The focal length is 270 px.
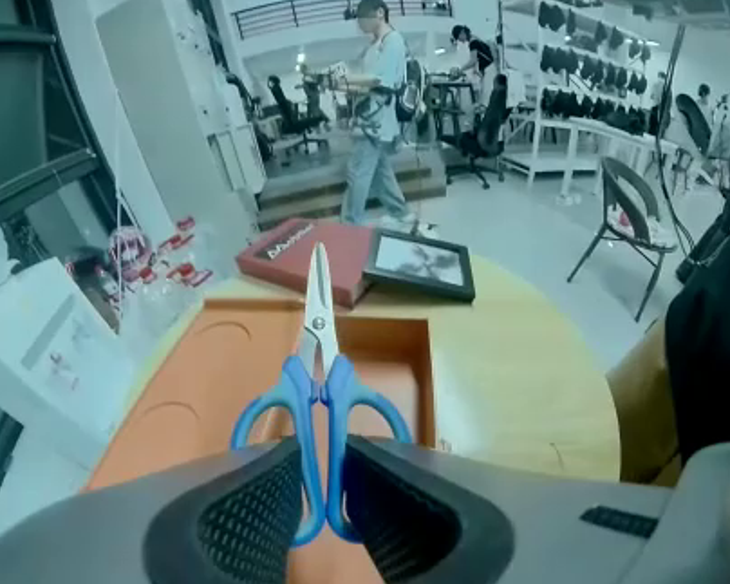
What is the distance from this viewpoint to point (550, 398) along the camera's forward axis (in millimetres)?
246

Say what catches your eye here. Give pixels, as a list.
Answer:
- scissors [315, 391]

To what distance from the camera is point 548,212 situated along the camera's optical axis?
2194 mm

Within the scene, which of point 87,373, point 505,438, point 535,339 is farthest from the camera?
point 87,373

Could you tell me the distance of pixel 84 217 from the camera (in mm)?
1200

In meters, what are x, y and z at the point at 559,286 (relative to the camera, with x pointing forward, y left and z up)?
(1.531, -1.169, 0.044)

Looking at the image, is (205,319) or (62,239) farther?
(62,239)

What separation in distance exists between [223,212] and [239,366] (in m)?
1.612

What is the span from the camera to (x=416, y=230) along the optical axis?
6.648 feet

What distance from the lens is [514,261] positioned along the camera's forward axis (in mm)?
1725

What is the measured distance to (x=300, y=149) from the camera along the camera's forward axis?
145.15 inches

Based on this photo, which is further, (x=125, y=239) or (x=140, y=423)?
(x=125, y=239)

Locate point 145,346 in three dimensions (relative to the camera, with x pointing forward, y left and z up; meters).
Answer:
(0.883, 0.891, -0.217)

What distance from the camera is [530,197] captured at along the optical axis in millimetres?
2408

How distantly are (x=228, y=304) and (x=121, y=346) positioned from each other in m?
0.682

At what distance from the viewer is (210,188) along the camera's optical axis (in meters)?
1.424

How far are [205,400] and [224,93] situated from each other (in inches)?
96.13

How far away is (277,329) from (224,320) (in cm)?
6.7
